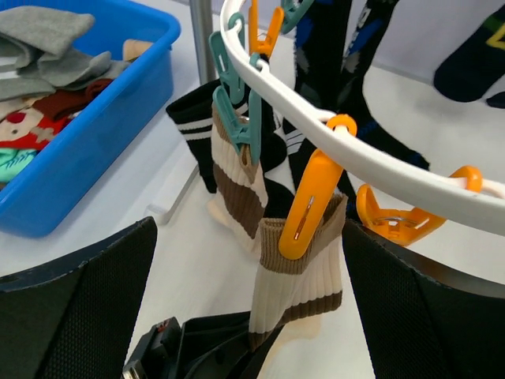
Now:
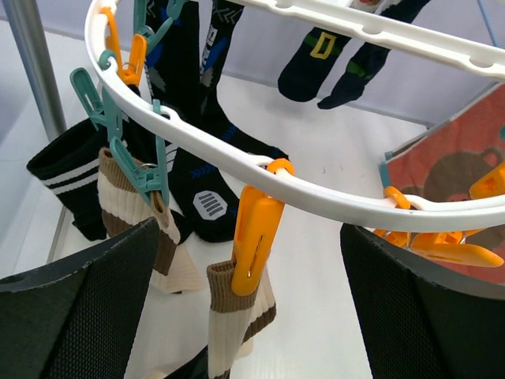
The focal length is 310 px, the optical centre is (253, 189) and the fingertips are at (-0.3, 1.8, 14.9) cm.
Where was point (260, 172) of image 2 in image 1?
[319, 127]
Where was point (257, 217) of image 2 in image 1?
[309, 175]
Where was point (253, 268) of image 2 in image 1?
[301, 232]
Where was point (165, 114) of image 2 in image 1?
[258, 67]
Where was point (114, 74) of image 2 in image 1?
[234, 33]
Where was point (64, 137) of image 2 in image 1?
[198, 92]
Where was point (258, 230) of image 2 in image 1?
[309, 189]
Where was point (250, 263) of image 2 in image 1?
[298, 224]
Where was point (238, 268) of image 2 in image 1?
[286, 226]
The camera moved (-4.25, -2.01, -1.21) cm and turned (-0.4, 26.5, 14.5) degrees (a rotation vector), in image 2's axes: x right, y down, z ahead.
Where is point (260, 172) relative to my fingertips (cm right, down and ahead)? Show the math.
Match in image 1: (319, 127)
Lens distortion: small
With the camera's turn undone = (319, 127) rotated by (0.4, -26.5, -14.5) degrees = (156, 127)
Parallax in x = 156 - 260 = -104 px
Pixels from centre = 156 - 253 = -97 px
Depth = (focal length * move right - pixels from centre * move ahead) / parallax = (310 * (-4.25) - (-97) * (-1.21)) / (-104) = (-1317.5 - 117.37) / (-104) = -1434.87 / (-104) = 13.8 cm
Right of the camera = (x - centre x) * depth / focal length = (260 - 253) * 13.8 / 310 = 0.3 cm
Down from the camera = (y - centre y) * depth / focal length = (172 - 189) * 13.8 / 310 = -0.8 cm
From the fingertips = (right, down, depth) - fingertips = (0.3, -0.8, 13.8) - (-0.3, 1.8, 14.9) = (0.6, -2.6, -1.1) cm
Between the fingers? no
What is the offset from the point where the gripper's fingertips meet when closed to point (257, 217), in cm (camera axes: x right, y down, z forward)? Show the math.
Match in image 1: (309, 175)
Lens distortion: small
With the camera's turn undone = (309, 175) rotated by (0.4, -26.5, -14.5) degrees = (158, 177)
Parallax in x = 158 - 257 = -99 px
Pixels from centre = 158 - 253 = -95 px
Depth = (focal length * move right - pixels from centre * move ahead) / parallax = (310 * (-4.25) - (-95) * (-1.21)) / (-99) = (-1317.5 - 114.95) / (-99) = -1432.45 / (-99) = 14.5 cm
Right of the camera = (x - centre x) * depth / focal length = (257 - 253) * 14.5 / 310 = 0.2 cm
Down from the camera = (y - centre y) * depth / focal length = (217 - 189) * 14.5 / 310 = 1.3 cm
From the fingertips = (right, down, depth) - fingertips = (0.2, 1.3, 14.5) - (-0.3, 1.8, 14.9) = (0.5, -0.5, -0.4) cm
Between the fingers? yes
